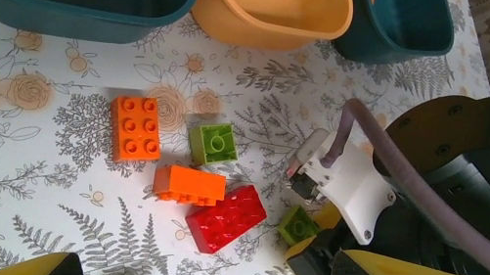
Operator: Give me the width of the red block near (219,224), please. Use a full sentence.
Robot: For the red block near (219,224), the width is 32 mm.
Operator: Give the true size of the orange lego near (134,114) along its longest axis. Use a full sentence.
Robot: The overall length of the orange lego near (134,114) works out to 48 mm.
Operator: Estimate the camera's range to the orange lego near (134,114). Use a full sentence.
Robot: From where the picture was taken, the orange lego near (134,114) is about 288 mm away.
